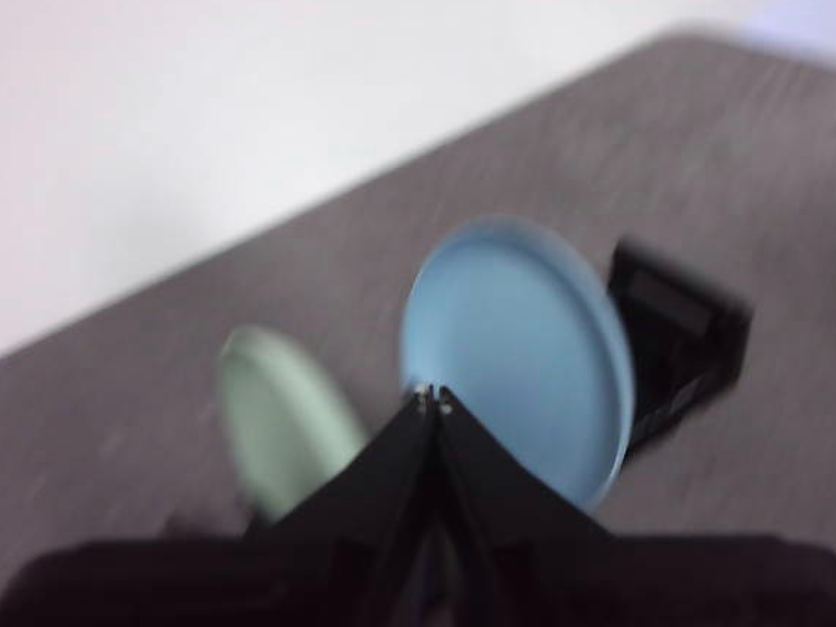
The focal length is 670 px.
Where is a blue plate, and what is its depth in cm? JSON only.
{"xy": [512, 324], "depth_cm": 46.9}
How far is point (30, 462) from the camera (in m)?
0.575
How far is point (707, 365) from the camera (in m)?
0.482
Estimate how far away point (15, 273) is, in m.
0.648
